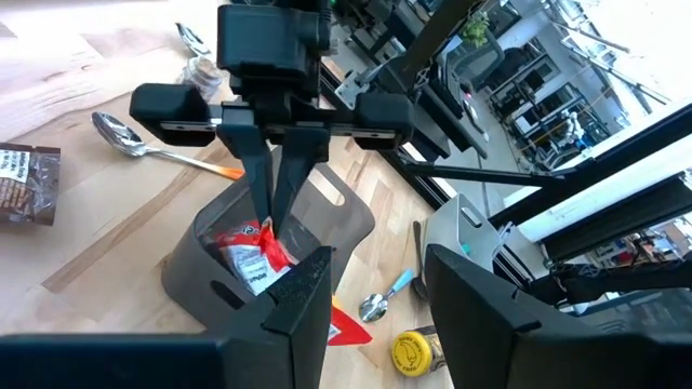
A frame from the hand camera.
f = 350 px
How much left-right adjustment before the fingers are lined up with the grey bin seen at (x=202, y=286)?
=> 117 mm to the left
My hand camera: how far up or down to the grey bin seen at (x=202, y=286) from my aim?
=> 92 mm down
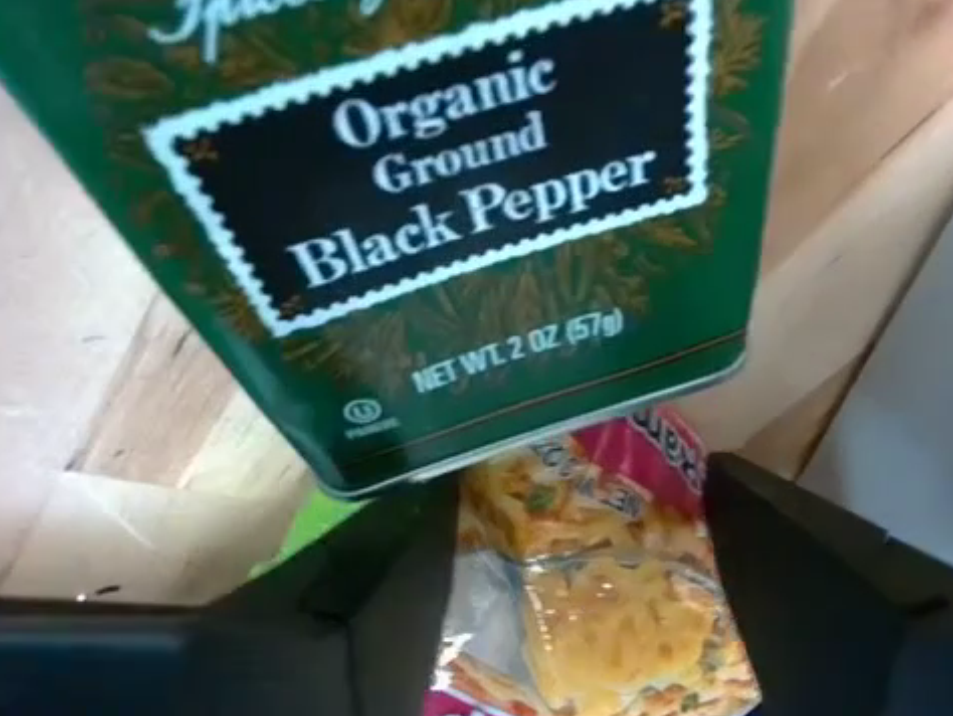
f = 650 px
How much left-right adjustment before the fingers are lined up with the tin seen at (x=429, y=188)?
=> 18 mm to the left
My hand camera: how far up or down to the tin from my aim?
=> 51 mm up
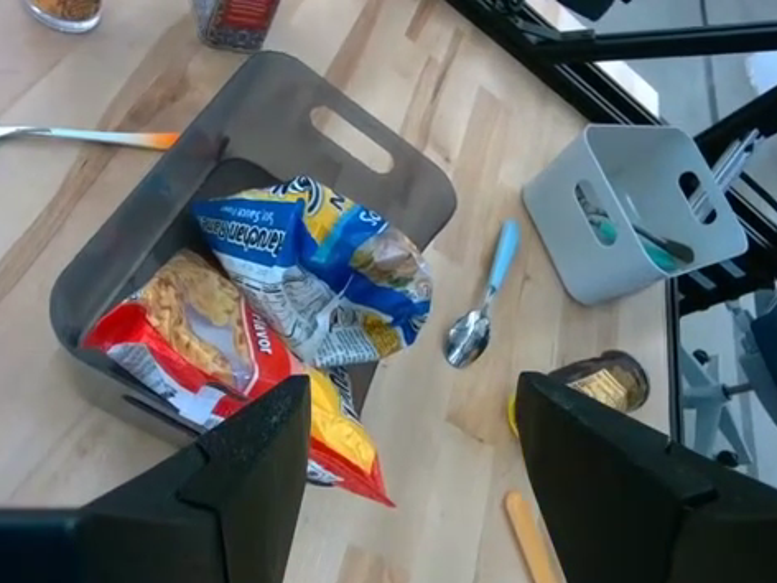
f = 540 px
How much left-right adjustment before the fingers are lined up with the small snack packet seen at (x=328, y=272)?
=> 27 mm to the left
